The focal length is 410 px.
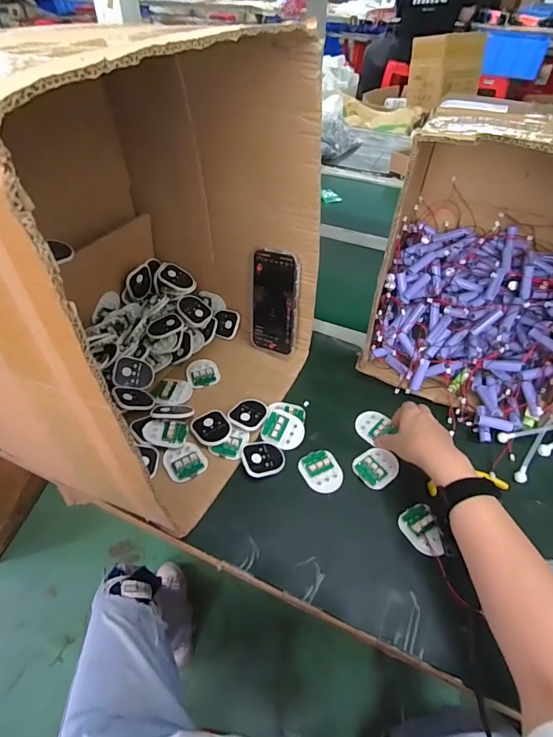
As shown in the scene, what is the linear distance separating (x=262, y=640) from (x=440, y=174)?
1.092 meters

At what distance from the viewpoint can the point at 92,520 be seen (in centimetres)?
123.6

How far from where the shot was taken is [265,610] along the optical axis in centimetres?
104.7

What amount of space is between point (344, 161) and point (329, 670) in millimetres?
1431

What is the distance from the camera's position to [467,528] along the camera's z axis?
1.323 ft

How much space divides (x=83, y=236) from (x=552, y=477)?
0.729m

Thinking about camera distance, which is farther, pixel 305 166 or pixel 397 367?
pixel 397 367

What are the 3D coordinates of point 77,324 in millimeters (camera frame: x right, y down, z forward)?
(-119, -26, 244)

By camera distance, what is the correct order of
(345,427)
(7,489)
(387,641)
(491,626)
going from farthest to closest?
1. (7,489)
2. (345,427)
3. (387,641)
4. (491,626)

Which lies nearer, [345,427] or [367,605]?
[367,605]

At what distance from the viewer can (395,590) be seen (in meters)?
0.445

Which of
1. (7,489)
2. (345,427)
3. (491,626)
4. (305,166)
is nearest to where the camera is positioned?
(491,626)

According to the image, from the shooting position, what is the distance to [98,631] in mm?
625

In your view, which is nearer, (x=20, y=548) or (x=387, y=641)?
(x=387, y=641)

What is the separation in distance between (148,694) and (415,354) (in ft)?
2.020

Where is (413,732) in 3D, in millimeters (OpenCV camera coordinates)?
(256, 679, 765)

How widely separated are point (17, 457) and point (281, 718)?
33.14 inches

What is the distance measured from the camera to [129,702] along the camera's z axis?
1.839 ft

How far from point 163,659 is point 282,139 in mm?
744

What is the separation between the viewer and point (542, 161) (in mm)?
607

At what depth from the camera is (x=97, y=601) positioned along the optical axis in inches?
26.54

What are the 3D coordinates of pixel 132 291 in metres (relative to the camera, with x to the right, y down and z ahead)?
(-0.233, -0.125, 0.665)

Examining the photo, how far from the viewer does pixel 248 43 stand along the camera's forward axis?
42.9cm
